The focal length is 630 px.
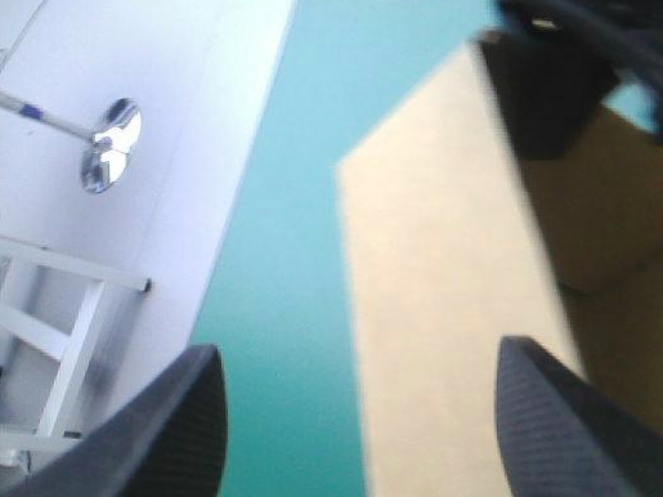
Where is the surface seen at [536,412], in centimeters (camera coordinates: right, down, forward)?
(3.1, 2.5, 9.6)

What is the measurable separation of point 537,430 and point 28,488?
68 millimetres

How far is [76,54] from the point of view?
10.337ft

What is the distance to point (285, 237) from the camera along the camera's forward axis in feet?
1.885

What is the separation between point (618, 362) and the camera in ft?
1.080

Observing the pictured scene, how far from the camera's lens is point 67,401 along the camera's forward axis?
2.107m

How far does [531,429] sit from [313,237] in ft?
1.487

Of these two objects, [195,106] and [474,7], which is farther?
[195,106]

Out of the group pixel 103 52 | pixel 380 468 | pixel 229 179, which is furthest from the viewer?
pixel 103 52

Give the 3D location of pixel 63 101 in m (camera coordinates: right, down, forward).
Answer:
(-1.304, -0.723, 3.146)

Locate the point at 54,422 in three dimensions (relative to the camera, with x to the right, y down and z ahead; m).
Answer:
(-0.867, 0.546, 2.078)

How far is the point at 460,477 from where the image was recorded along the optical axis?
192 millimetres

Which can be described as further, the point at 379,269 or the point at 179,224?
the point at 179,224

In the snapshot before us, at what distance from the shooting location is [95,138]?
2747 mm

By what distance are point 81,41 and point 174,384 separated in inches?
135.46

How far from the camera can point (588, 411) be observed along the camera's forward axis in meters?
0.088

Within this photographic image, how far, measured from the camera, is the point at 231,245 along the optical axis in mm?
629

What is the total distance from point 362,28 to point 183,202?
1669 mm

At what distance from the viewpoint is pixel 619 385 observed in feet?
1.071

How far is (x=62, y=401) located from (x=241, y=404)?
68.79 inches

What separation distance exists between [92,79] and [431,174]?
303.8 centimetres

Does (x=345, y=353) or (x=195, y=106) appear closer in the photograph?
(x=345, y=353)

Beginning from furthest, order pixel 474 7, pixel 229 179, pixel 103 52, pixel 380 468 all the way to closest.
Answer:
pixel 103 52
pixel 229 179
pixel 474 7
pixel 380 468
